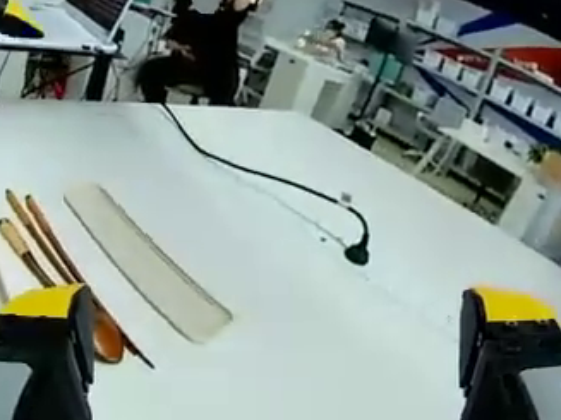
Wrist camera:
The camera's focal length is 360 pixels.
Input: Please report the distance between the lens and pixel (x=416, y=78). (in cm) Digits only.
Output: 459
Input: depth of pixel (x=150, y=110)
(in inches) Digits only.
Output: 27
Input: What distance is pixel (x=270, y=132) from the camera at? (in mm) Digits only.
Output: 871
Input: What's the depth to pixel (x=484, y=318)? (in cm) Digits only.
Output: 9
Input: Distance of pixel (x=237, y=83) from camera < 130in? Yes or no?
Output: Yes
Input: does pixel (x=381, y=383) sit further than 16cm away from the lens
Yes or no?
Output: Yes
